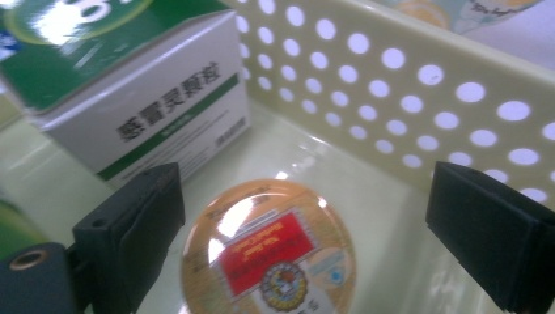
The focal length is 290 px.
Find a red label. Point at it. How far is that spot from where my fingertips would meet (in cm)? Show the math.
Where the fingertips would meet: pixel (301, 175), depth ≈ 11.4 cm
Red label: pixel (278, 242), depth ≈ 11.5 cm
Forward = object depth - fingertip depth = 11.5 - 11.4 = 0.1 cm
Right of the fingertips ≈ -0.9 cm
Down from the fingertips ≈ 2.7 cm
Distance = √(forward² + right² + down²) = √(0.1² + (-0.9)² + 2.7²) = 2.8 cm
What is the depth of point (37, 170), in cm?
15.5
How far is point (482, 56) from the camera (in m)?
0.093
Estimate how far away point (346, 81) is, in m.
0.130
